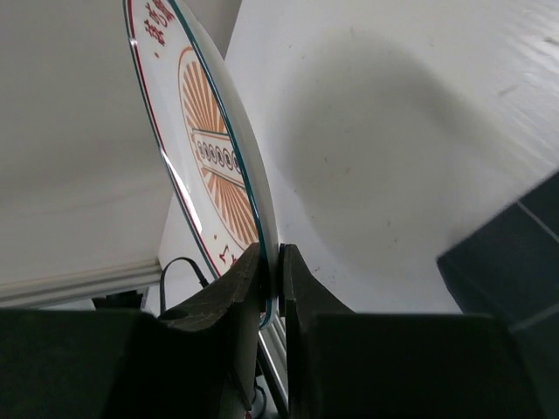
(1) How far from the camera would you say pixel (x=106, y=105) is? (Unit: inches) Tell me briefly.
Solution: Looks like 16.3 in.
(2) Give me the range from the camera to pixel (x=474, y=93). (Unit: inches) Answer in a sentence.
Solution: Its depth is about 6.8 in.
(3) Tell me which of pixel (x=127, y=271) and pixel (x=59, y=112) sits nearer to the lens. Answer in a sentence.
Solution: That's pixel (x=59, y=112).
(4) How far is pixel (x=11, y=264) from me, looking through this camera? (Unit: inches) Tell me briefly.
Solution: 21.2 in or so.
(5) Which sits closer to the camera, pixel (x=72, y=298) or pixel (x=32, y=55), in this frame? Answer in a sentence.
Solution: Pixel (x=32, y=55) is in front.
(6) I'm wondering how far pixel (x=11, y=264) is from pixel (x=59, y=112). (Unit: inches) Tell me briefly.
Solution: roughly 11.9 in
